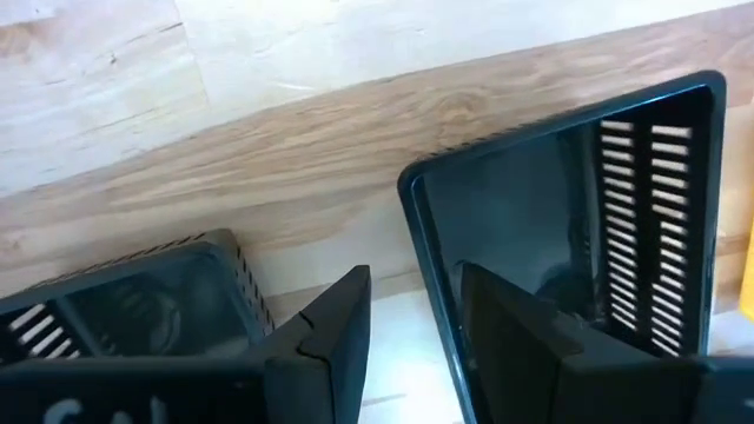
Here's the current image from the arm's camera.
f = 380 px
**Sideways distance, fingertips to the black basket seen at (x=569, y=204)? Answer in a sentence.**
To be in line with the black basket seen at (x=569, y=204), the fingertips should slide 3.3 inches right.

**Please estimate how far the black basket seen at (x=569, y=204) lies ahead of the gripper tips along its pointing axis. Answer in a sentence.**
Ignoring sideways offset, the black basket seen at (x=569, y=204) is ahead of the fingertips along the gripper's pointing direction by 3.3 inches.

